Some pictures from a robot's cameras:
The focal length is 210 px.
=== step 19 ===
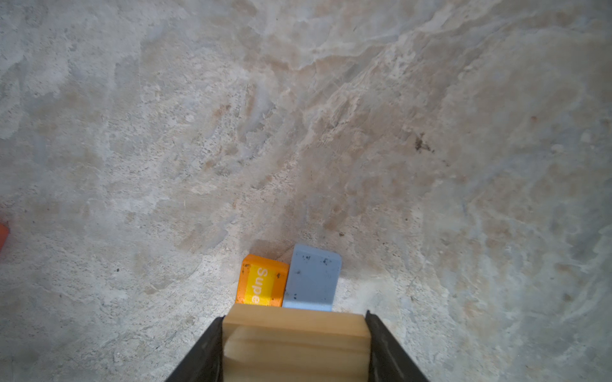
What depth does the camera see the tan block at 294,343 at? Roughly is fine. 79 millimetres.
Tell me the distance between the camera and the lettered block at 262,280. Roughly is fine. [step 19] 128 millimetres.
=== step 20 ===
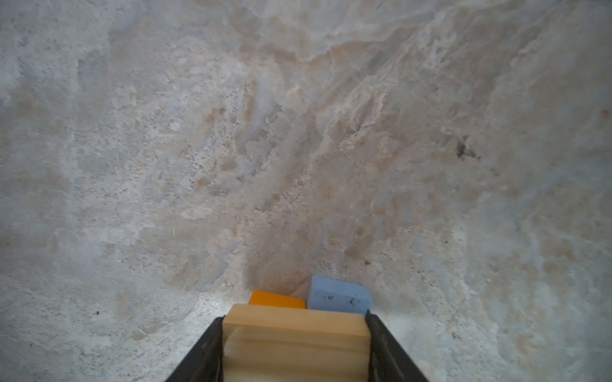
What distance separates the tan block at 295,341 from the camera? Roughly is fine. 72 millimetres.
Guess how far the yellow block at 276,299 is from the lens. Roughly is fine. 112 millimetres.
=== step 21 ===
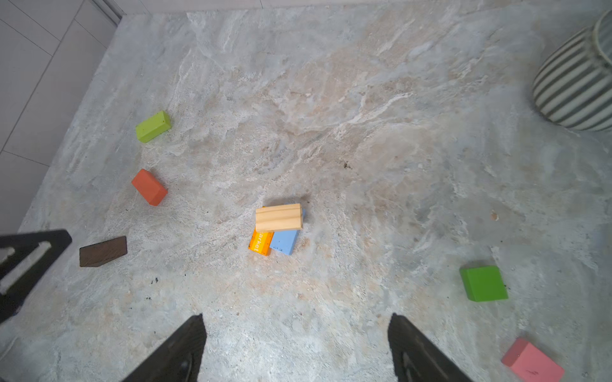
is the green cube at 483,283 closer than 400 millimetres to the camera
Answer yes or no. Yes.
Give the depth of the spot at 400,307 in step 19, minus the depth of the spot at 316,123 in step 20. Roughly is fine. 27 millimetres.
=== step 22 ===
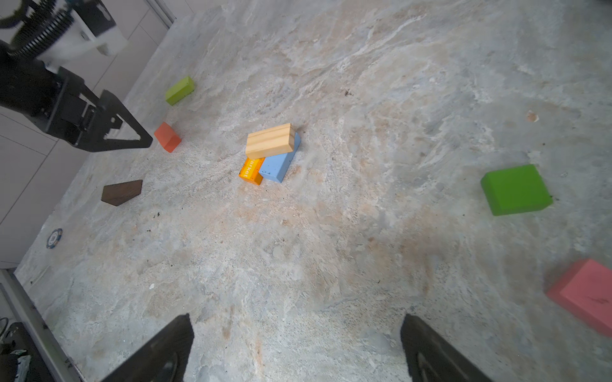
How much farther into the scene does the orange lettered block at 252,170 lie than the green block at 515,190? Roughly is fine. 112 millimetres.
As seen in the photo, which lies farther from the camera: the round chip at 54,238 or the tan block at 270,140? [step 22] The round chip.
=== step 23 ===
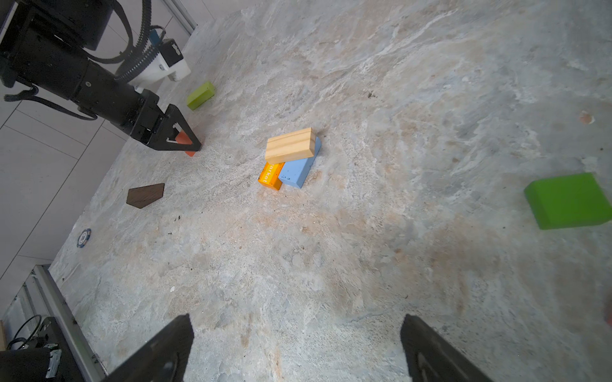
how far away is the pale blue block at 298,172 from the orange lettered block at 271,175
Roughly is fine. 38 millimetres.
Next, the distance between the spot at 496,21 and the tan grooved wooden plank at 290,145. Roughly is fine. 247 millimetres.
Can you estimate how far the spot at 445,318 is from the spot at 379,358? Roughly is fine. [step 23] 57 millimetres.
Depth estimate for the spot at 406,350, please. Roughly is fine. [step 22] 87 millimetres.
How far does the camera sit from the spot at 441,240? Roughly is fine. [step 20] 111 millimetres.
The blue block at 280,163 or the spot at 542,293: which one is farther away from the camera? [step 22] The blue block at 280,163.
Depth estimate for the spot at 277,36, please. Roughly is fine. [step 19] 137 millimetres.
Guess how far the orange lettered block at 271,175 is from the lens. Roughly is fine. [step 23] 268 millimetres.
